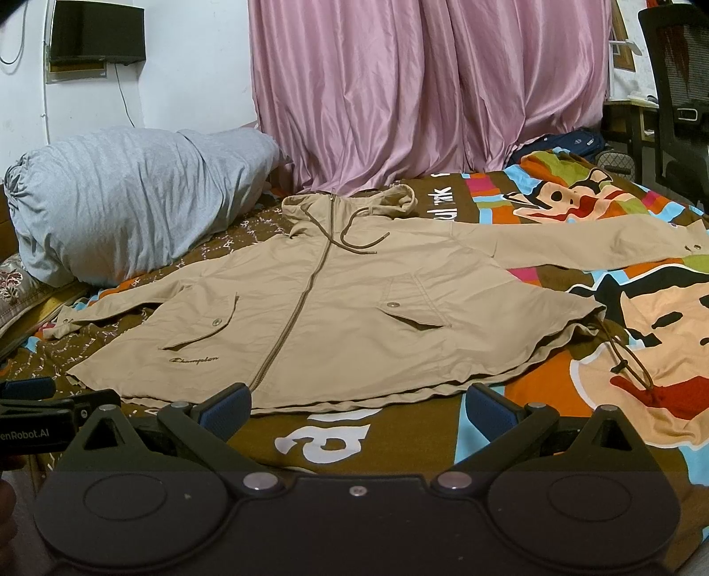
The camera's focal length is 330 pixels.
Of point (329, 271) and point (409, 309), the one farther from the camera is point (329, 271).
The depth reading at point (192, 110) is 141 cm.
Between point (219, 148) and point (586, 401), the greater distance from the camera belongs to point (219, 148).
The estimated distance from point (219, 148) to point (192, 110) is 78 cm.
